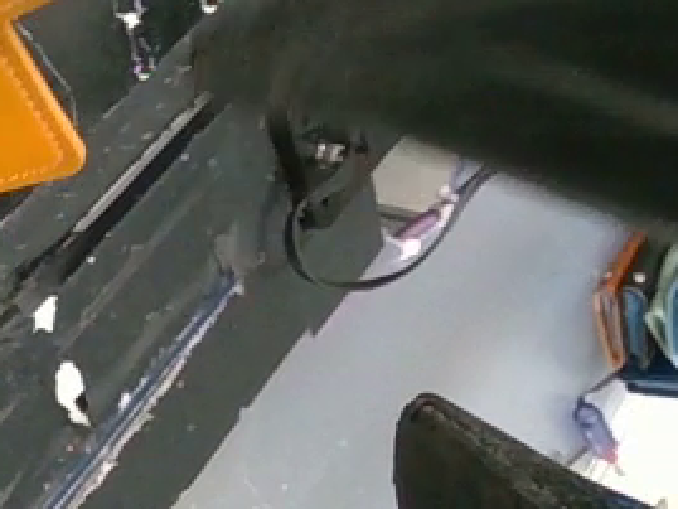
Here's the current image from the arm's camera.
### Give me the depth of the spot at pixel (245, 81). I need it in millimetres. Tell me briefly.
It's 157 mm away.

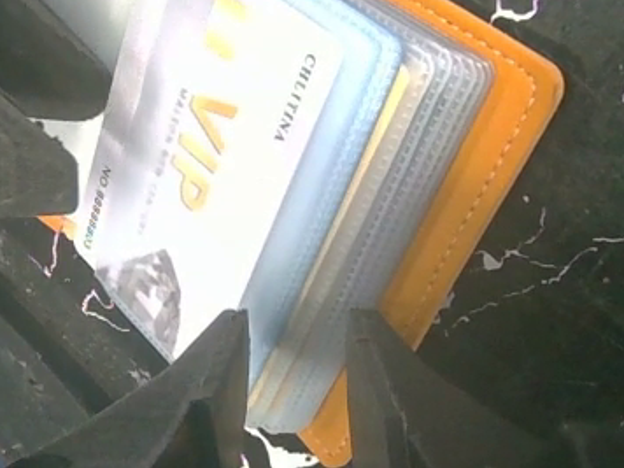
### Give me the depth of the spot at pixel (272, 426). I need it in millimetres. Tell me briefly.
It's 166 mm away.

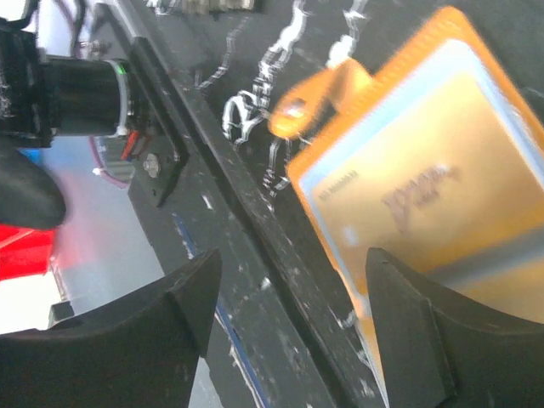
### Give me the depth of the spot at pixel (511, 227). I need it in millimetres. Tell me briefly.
It's 107 mm away.

